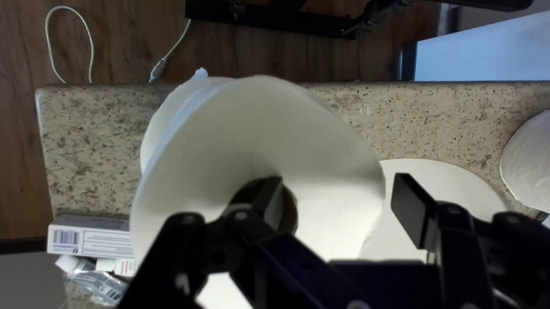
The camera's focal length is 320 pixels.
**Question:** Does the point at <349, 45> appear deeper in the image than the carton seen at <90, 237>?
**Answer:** yes

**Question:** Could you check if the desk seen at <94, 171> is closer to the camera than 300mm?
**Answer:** no

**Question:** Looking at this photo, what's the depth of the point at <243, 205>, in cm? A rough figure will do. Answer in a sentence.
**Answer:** The point at <243, 205> appears at a camera distance of 13cm.

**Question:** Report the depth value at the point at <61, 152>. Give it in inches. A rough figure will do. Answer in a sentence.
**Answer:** From the viewpoint of this photo, the point at <61, 152> is 14in away.

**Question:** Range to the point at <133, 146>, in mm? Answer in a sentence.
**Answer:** In this image, the depth of the point at <133, 146> is roughly 361mm.

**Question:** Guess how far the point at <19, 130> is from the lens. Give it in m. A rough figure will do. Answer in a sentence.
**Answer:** The range from the camera to the point at <19, 130> is 1.11m.

